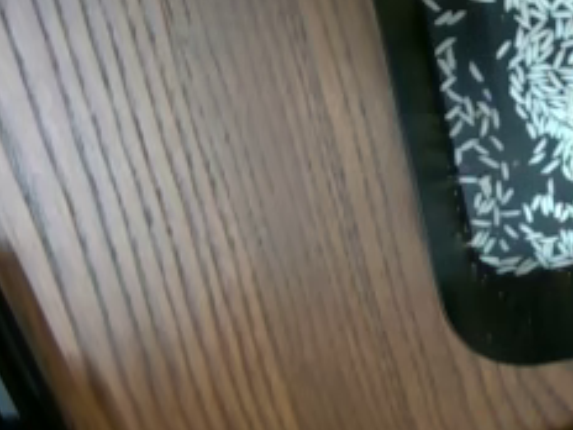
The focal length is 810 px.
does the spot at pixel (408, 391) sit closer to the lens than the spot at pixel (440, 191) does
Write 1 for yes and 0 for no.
0
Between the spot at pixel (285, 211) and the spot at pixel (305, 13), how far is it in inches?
2.5
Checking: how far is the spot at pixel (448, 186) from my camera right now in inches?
9.7
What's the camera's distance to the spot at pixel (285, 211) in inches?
10.4
